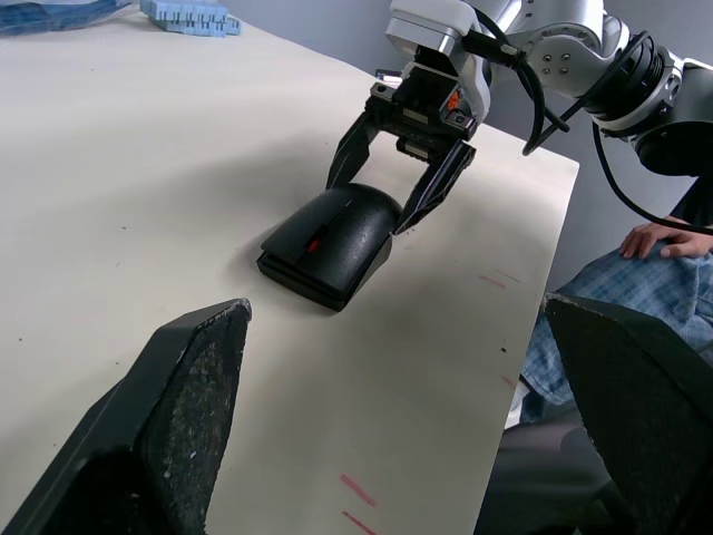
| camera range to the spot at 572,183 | 23.1 inches |
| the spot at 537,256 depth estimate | 14.6 inches |
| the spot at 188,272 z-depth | 9.4 inches |
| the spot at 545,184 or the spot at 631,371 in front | the spot at 631,371 |
